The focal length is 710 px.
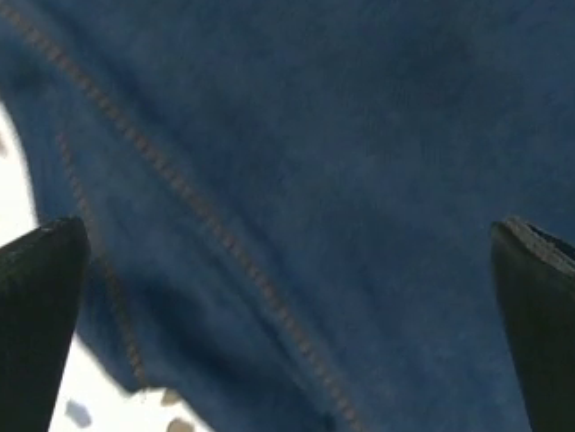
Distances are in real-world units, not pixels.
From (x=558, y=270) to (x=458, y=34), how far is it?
0.117m

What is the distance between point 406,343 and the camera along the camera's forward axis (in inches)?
10.05

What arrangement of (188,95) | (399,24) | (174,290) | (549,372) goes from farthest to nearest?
(174,290)
(188,95)
(399,24)
(549,372)

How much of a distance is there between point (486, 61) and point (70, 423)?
0.250 metres

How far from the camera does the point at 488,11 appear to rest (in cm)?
20.3

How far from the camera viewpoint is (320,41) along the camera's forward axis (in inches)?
8.77

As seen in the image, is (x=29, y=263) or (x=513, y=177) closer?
(x=29, y=263)

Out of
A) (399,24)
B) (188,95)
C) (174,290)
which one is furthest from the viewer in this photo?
(174,290)

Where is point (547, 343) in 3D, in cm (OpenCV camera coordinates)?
(4.3, 2.1, 11.9)

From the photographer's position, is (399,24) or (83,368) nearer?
(399,24)

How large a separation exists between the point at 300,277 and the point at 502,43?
0.108m

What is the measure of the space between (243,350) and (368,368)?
0.156 feet

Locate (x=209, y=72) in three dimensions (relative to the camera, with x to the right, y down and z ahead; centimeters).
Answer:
(-2.6, -4.9, 23.4)

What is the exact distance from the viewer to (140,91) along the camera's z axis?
0.787 ft

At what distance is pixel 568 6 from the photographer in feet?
0.642

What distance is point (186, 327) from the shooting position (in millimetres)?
272

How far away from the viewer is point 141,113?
243mm

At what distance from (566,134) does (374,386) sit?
0.113m

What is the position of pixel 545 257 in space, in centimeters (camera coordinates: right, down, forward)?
(4.3, 0.7, 11.9)

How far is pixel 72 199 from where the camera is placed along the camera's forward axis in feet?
0.868

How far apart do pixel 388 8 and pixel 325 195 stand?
6.8 centimetres

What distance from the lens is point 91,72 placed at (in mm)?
237

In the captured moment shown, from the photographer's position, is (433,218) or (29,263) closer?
(29,263)
